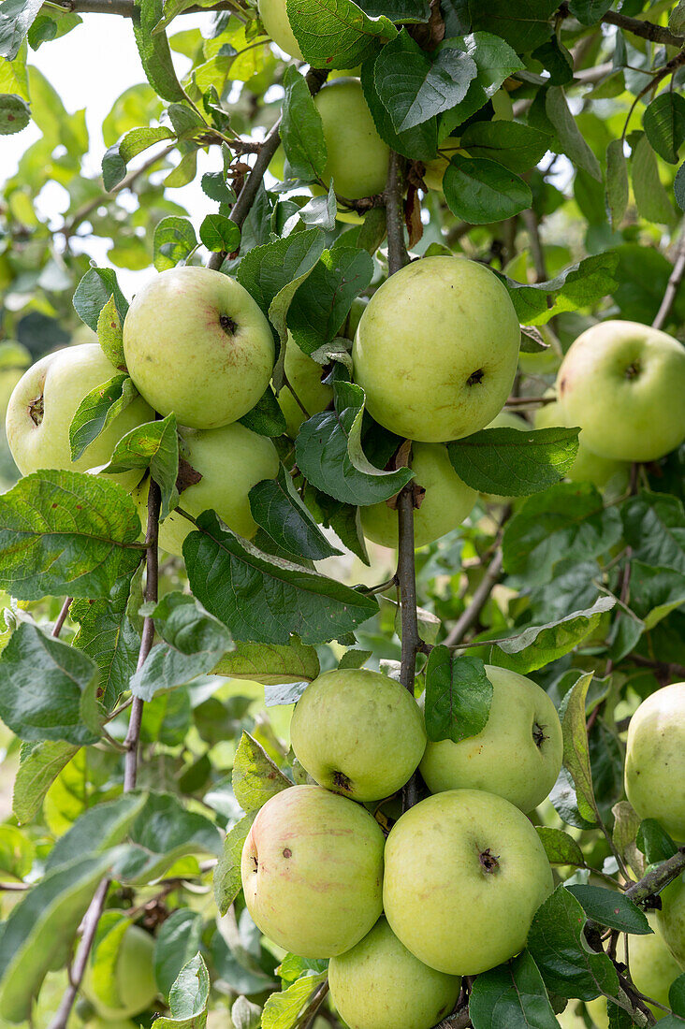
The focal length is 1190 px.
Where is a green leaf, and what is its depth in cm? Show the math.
Location: (268, 589)
Edge pixels: (183, 555), (355, 627)
Size in pixels = √((355 - 183)² + (627 - 555)²) = 186 px
True size ≈ 7.4 cm
Distance from the camera = focal length × true size / size in pixels = 1190 × 7.4 / 186 = 47.3 cm
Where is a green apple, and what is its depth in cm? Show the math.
Location: (437, 349)
Edge pixels: (415, 438), (461, 258)
Size in pixels = √((461 - 415)² + (438 - 258)²) = 186 px
True size ≈ 8.0 cm
Distance from the camera = focal length × true size / size in pixels = 1190 × 8.0 / 186 = 51.2 cm
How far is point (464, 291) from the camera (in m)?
0.510
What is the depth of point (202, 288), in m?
0.493
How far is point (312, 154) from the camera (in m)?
0.560
